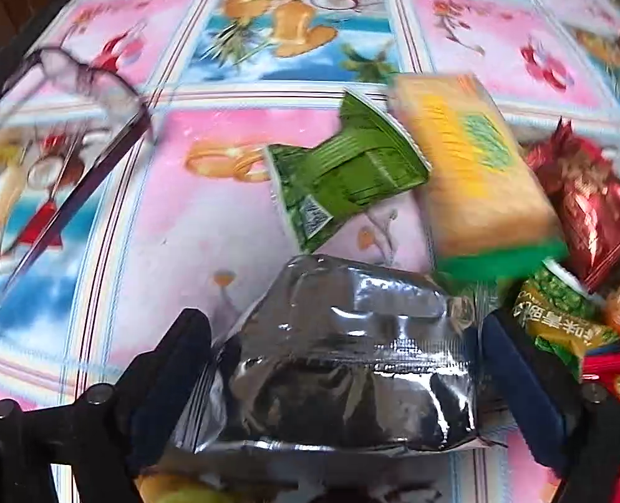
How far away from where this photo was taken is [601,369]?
0.361 ft

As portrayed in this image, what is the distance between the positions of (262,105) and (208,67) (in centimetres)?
4.9

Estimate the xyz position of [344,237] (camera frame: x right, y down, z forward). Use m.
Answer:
(0.014, -0.005, 0.152)

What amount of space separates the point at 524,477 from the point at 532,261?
0.272 feet

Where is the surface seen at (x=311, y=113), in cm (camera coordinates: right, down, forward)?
(0.0, -6.8, 18.1)

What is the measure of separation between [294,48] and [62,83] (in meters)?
0.158

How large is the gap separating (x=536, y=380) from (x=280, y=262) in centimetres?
10.0

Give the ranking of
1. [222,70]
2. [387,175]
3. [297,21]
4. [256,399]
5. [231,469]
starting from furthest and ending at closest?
[297,21], [222,70], [387,175], [231,469], [256,399]

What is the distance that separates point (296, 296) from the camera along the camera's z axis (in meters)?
0.110

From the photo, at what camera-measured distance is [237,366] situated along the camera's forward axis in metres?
0.096

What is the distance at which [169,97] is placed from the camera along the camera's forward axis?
18.7cm

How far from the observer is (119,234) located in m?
0.152

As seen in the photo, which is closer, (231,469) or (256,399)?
(256,399)

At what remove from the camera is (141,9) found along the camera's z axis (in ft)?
0.765

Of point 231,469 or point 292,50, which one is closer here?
point 231,469

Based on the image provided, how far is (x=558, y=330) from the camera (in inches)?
4.37

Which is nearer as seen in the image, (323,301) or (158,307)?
(323,301)

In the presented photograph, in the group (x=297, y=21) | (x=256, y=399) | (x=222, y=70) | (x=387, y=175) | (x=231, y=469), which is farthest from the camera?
(x=297, y=21)

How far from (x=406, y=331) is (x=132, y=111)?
143 mm

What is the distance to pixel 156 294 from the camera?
0.464 ft

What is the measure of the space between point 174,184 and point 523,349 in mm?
149

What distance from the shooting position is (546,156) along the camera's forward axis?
146 mm

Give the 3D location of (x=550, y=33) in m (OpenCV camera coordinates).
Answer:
(0.194, -0.174, 0.229)
